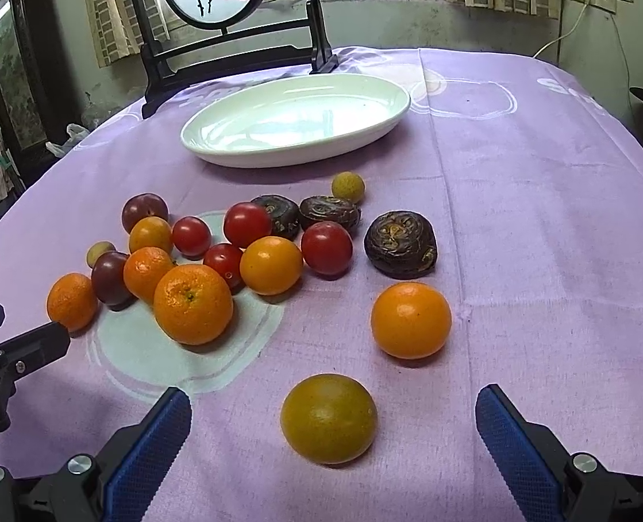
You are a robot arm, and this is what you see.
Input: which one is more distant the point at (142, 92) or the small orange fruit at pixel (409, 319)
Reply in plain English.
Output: The point at (142, 92), it's more distant.
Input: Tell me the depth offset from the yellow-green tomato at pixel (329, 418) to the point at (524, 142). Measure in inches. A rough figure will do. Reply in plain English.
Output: It's 7 inches farther away.
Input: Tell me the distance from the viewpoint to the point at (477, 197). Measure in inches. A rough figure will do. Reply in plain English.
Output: Around 10 inches.
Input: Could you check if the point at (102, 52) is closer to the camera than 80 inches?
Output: Yep.
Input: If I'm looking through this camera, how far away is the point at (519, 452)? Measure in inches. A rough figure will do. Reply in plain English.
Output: I'd estimate 3 inches.
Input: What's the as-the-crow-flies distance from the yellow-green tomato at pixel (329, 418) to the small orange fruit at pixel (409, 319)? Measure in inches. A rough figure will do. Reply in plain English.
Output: Around 2 inches, point to point.
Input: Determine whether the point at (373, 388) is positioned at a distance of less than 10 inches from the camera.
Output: Yep.
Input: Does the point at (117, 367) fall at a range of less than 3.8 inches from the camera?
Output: Nope.
